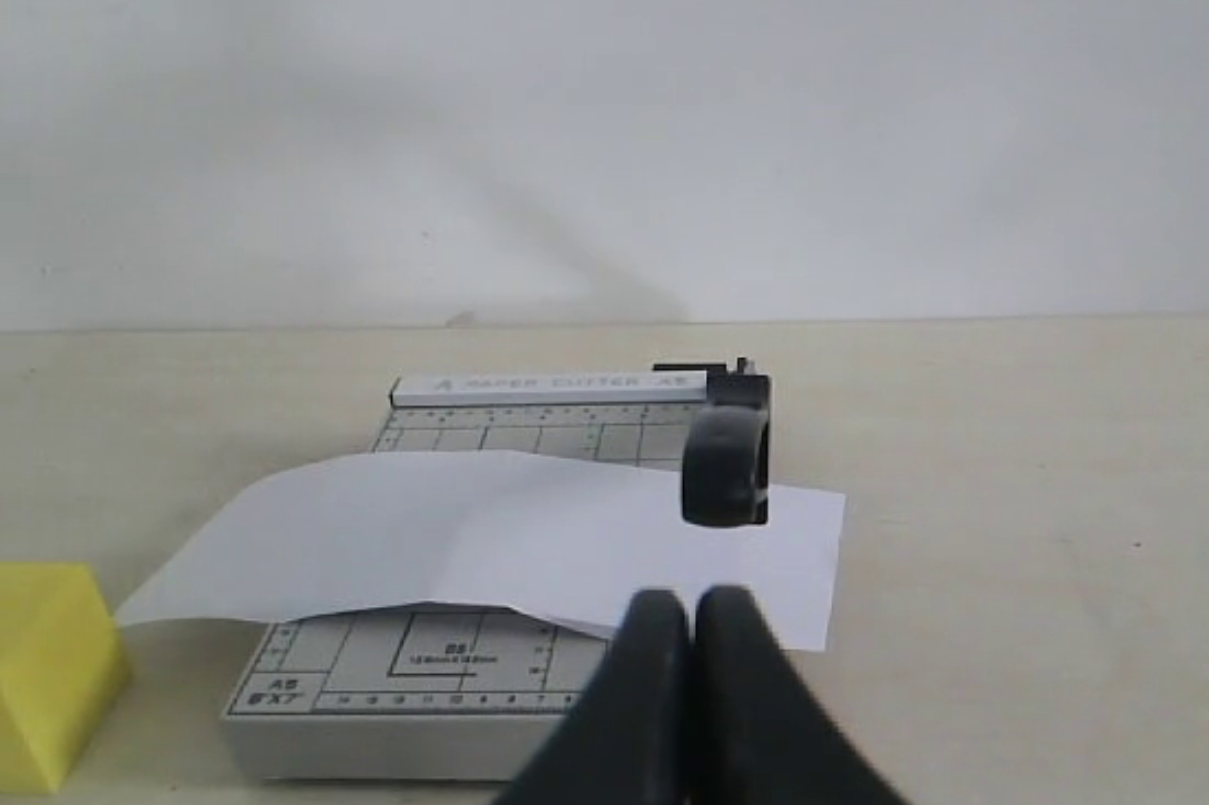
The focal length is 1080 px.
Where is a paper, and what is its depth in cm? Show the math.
Location: (554, 540)
Edges: (199, 534), (837, 557)
Size in the image = √((837 - 199)² + (557 - 534)²) = 638 px
True size ≈ 27.9 cm
Depth = focal length · true size / size in the image = 1080 · 27.9 / 638 = 47.2 cm
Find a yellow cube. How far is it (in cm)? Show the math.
Location: (60, 645)
Edges: (64, 564), (64, 777)
Size in the image = 777 - 564 = 213 px
True size ≈ 8.1 cm
Depth = focal length · true size / size in the image = 1080 · 8.1 / 213 = 41.1 cm
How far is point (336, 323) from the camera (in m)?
0.74
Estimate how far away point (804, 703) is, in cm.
9.2
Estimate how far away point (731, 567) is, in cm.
44.5
